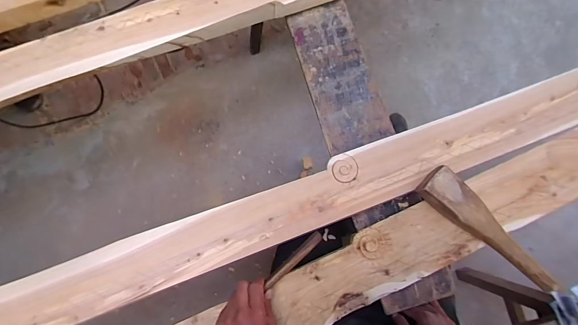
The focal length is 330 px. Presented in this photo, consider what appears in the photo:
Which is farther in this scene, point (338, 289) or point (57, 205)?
point (57, 205)

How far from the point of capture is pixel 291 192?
2.027 ft

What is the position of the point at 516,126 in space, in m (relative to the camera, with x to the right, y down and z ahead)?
(0.474, -0.075, 0.678)

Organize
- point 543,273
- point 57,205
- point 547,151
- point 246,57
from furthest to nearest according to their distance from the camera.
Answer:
point 246,57
point 57,205
point 547,151
point 543,273

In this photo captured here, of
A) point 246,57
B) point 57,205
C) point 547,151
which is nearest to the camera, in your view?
point 547,151

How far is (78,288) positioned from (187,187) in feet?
2.234

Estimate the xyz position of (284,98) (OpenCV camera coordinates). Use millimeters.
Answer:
(-18, -267, 1347)

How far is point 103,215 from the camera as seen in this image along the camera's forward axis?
3.869ft

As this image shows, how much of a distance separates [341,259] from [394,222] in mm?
122

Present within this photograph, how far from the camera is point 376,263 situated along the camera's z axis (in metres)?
0.597

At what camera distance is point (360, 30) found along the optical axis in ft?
4.822

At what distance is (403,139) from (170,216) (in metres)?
0.911

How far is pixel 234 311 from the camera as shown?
1.704ft

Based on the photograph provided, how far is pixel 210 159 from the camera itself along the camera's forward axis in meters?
1.259

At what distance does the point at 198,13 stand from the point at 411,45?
1.035 m

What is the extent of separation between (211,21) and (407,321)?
0.743m

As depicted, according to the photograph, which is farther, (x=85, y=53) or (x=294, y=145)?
(x=294, y=145)

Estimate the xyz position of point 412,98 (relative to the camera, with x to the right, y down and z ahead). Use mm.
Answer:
(533, -276, 1404)

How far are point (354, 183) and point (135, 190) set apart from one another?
928 millimetres

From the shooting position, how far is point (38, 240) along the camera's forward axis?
45.13 inches

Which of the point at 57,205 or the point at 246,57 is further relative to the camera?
the point at 246,57

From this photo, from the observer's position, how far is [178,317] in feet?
3.575

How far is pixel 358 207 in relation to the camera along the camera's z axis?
62.4 cm
